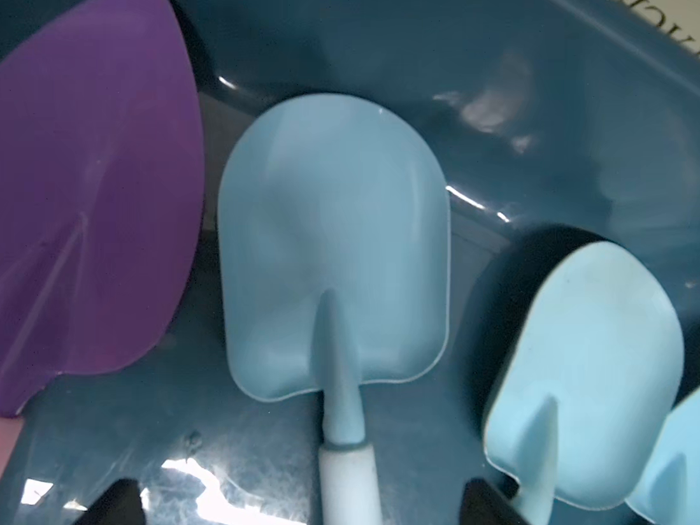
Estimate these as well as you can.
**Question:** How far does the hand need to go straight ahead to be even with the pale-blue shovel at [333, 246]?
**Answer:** Approx. 55 mm.

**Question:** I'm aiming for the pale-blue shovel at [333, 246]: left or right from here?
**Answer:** Right.

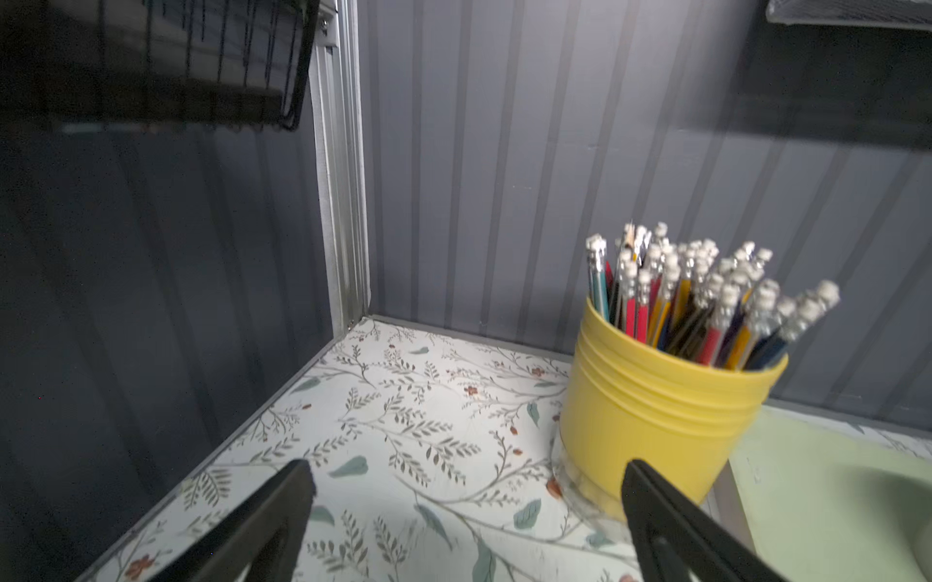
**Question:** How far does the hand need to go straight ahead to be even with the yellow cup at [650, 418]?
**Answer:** Approx. 75 mm.

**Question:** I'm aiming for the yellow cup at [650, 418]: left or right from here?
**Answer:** Right.

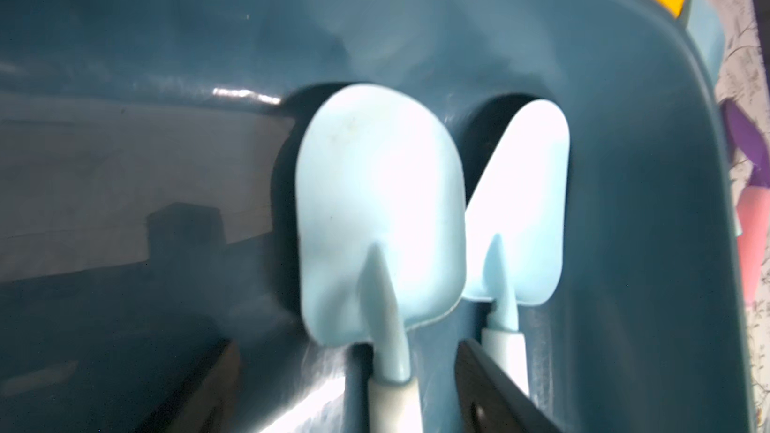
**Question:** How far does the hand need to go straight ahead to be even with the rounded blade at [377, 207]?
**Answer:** Approx. 40 mm.

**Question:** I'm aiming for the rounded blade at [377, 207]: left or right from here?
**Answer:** Right.

